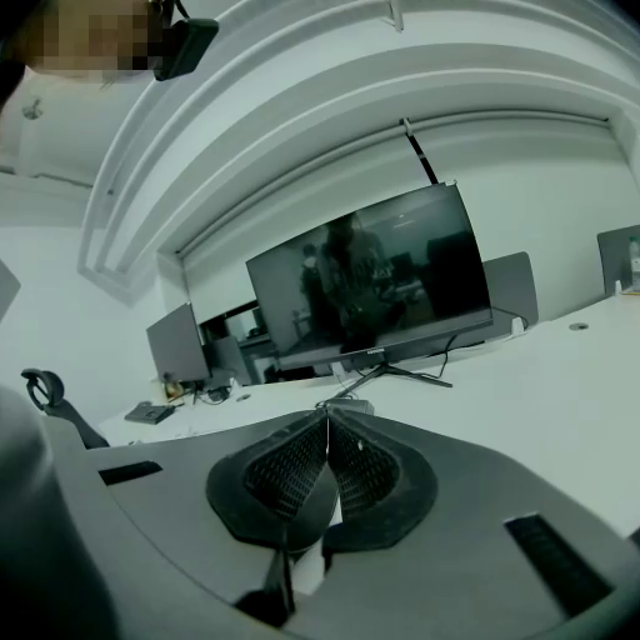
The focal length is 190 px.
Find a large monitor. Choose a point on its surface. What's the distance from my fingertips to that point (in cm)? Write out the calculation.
Where the fingertips would meet: at (315, 407), depth ≈ 10.7 cm
Large monitor: at (391, 274), depth ≈ 41.8 cm
Forward = object depth − fingertip depth = 41.8 − 10.7 = 31.1 cm
Right of the fingertips ≈ 15.7 cm
Down from the fingertips ≈ -15.8 cm
Distance = √(forward² + right² + down²) = √(31.1² + 15.7² + (-15.8)²) = 38.3 cm
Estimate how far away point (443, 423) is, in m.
0.278
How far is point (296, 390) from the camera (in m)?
0.635
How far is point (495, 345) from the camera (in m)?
0.439
